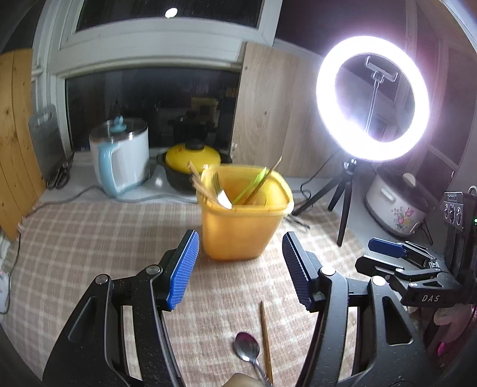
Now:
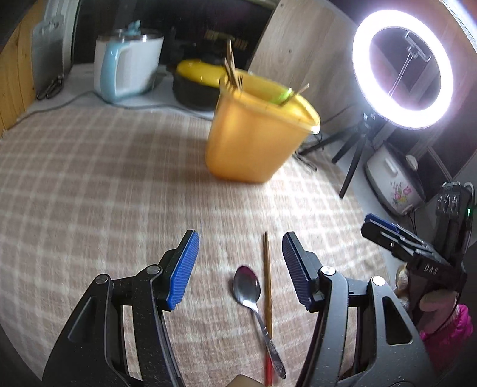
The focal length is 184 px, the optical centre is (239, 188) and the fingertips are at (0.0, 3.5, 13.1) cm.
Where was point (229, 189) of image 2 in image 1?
[226, 269]
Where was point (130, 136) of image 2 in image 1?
[137, 230]
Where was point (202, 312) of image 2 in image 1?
[212, 367]
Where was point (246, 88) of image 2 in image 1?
[224, 179]
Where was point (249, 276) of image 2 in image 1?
[248, 339]
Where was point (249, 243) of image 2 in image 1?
[247, 312]
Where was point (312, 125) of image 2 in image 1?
[283, 209]
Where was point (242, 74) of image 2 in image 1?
[217, 168]
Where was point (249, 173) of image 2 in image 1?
[243, 252]
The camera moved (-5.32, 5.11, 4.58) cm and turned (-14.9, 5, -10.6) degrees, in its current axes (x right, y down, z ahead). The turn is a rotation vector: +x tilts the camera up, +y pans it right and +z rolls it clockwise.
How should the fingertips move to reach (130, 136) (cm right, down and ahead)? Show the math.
In image 1: (137, 230)
Lens distortion: too large to triangulate
Estimated depth ≈ 26.4 cm
Right of the camera ≈ -18.5 cm
Down from the camera ≈ -8.8 cm
From the fingertips = (right, down, depth) − fingertips = (-18.5, -8.8, 26.4) − (0.0, 3.5, 13.1) = (-18.5, -12.3, 13.3) cm
Would the fingertips close on that exact spot? no
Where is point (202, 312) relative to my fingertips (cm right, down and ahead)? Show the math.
In image 1: (212, 367)
Lens distortion: too large to triangulate
Estimated depth ≈ 16.1 cm
Right of the camera ≈ -3.9 cm
Down from the camera ≈ 13.2 cm
From the fingertips = (right, down, depth) − fingertips = (-3.9, 13.2, 16.1) − (0.0, 3.5, 13.1) = (-3.9, 9.7, 3.0) cm
Would the fingertips close on that exact spot? no
